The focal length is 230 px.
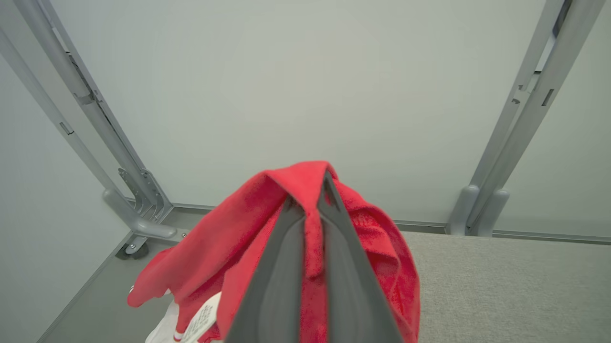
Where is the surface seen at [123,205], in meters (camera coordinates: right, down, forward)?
(-0.566, 0.132, 0.712)

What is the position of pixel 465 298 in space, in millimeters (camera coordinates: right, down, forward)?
(190, 161, 267)

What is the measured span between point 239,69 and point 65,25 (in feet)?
1.436

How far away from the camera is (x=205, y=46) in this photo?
0.487 meters

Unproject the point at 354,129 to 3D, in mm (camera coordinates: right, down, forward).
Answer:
(115, -78, 543)

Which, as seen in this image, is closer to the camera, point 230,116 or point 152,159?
point 230,116

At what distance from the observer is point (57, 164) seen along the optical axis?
1.808 ft

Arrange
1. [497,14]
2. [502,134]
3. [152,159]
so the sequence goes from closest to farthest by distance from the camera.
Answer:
[497,14] → [502,134] → [152,159]

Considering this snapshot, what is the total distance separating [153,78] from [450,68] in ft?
2.147

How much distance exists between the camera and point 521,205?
1.875ft

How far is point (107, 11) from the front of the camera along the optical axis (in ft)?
1.566

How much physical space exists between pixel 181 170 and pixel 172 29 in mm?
418

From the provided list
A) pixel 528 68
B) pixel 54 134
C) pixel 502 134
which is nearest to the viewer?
pixel 528 68

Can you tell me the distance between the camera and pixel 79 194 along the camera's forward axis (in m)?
0.604

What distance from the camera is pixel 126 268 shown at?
0.722 metres

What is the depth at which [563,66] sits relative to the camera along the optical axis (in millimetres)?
386

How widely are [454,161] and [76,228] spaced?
3.228 feet

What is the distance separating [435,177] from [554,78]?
0.959 feet

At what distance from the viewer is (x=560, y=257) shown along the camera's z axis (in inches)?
12.04

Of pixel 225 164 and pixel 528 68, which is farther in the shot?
pixel 225 164

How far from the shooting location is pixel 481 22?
1.238 feet

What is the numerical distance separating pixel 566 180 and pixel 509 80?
1.008 ft

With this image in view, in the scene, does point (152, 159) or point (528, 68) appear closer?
point (528, 68)
